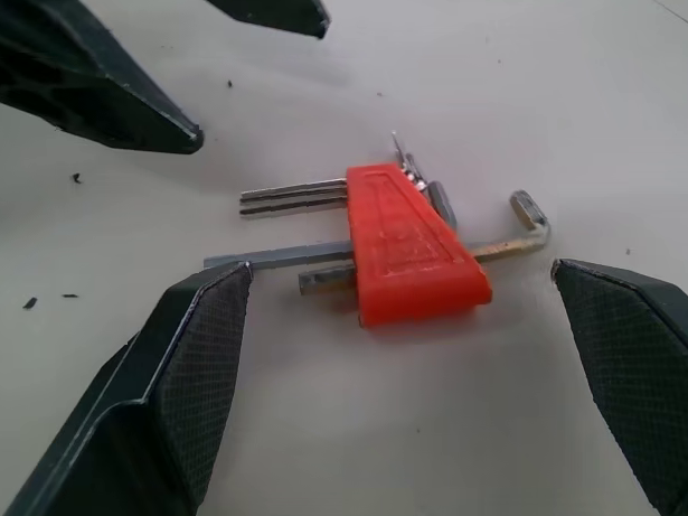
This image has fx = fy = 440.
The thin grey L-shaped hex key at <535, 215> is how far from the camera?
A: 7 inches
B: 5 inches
B

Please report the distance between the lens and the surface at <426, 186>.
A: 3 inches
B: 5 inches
B

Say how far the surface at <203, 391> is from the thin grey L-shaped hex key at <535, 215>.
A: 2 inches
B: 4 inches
B

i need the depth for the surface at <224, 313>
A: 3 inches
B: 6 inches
A

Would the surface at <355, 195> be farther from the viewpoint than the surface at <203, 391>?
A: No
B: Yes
B

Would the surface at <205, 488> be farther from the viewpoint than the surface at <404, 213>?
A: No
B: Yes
A

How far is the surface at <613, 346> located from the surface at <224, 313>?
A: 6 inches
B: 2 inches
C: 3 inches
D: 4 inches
C

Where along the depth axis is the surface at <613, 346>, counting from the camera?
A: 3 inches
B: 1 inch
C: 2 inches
A

